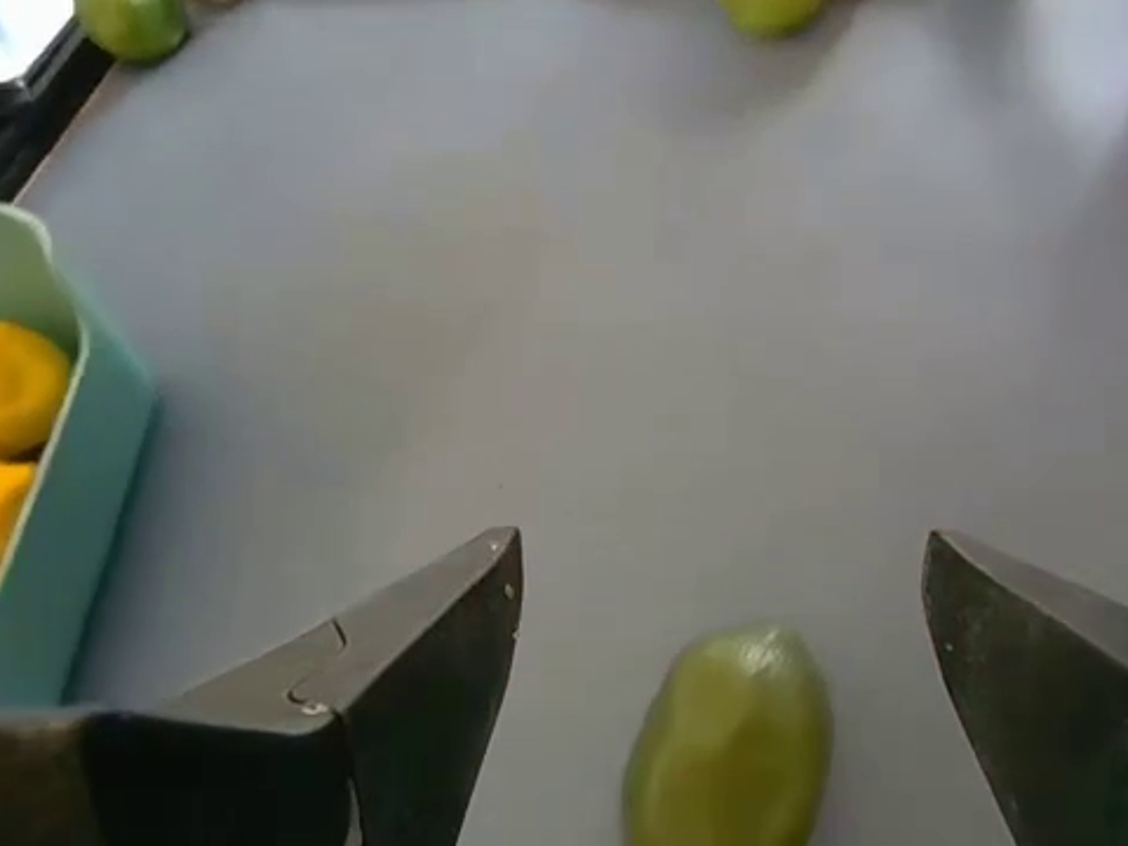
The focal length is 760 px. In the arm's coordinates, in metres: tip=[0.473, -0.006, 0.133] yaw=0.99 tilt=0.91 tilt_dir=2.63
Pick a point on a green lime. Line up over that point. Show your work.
Green lime: pixel (729, 734)
Going straight down, the gripper lands at: (740, 706)
Offset right in the picture ≈ -0.003 m
Offset up in the picture ≈ -0.007 m
Picture right, in the arm's axes = (cos(yaw), sin(yaw)) = (cos(0.99), sin(0.99)) = (0.549, 0.836)
Picture up, in the arm's axes = (-sin(yaw), cos(yaw)) = (-0.836, 0.549)
Move = offset right × picture right + offset up × picture up = -0.003 × (0.549, 0.836) + (-0.007) × (-0.836, 0.549) = (0.004, -0.006) m
New position = tip + move = (0.473, -0.006) + (0.004, -0.006) = (0.477, -0.012) m
Distance to move = √(0.004² + (-0.006)²) = 0.007 m
Already lined up (within 0.02 m)? 0.007 < 0.02, so yes
